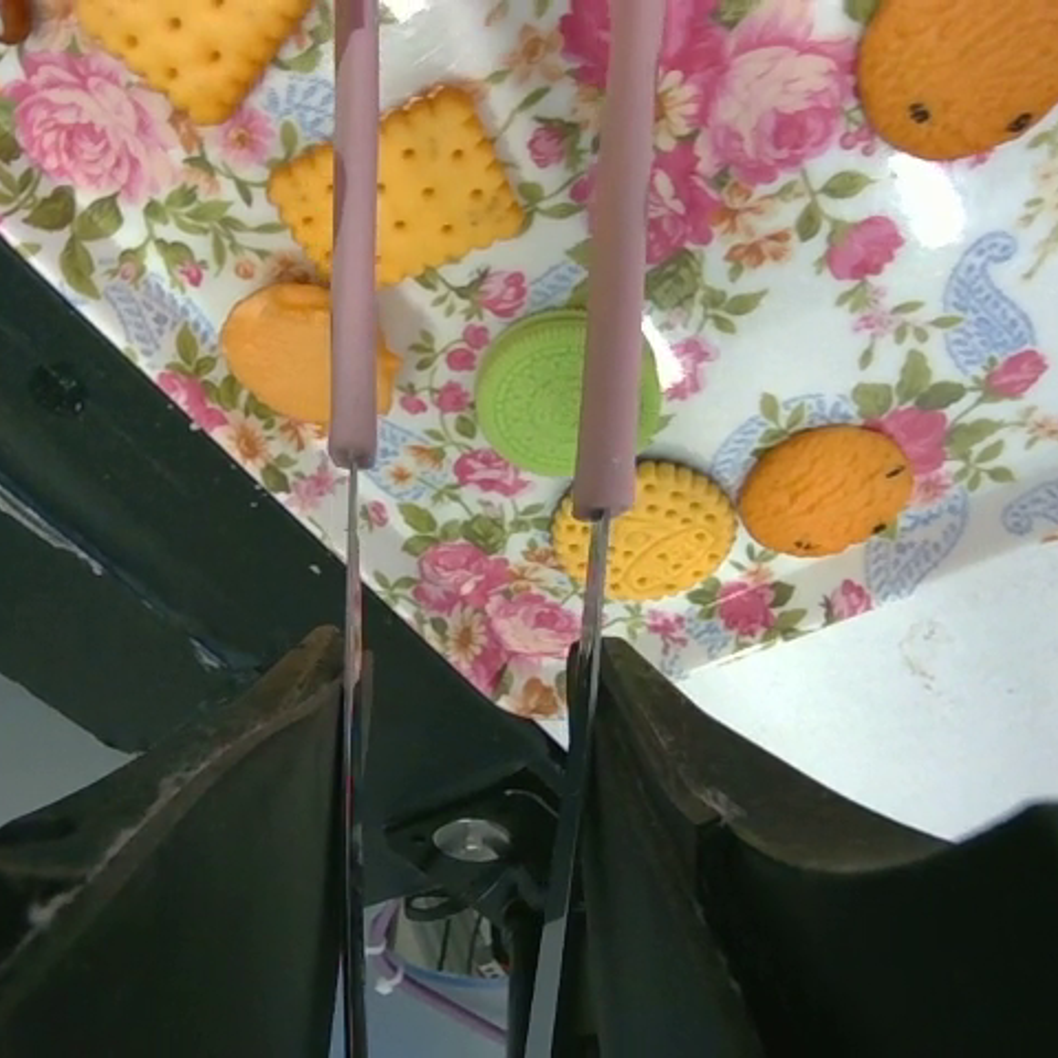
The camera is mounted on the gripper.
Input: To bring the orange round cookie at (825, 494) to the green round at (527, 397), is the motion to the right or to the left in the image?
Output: Left
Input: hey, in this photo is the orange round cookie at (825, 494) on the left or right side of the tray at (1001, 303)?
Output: Left
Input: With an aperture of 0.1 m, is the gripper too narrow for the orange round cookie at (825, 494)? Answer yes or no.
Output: No
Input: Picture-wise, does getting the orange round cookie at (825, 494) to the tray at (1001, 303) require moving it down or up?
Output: Up
